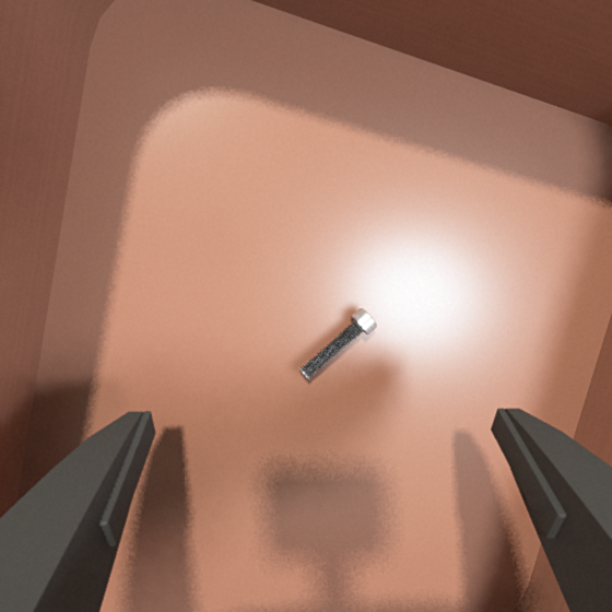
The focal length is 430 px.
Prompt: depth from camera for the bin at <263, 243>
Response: Approximately 15.1 centimetres

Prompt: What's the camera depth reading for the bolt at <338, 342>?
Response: Approximately 15.5 centimetres

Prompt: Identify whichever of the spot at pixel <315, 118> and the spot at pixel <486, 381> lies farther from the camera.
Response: The spot at pixel <486, 381>

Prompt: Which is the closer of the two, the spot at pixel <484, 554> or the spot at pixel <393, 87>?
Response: The spot at pixel <393, 87>

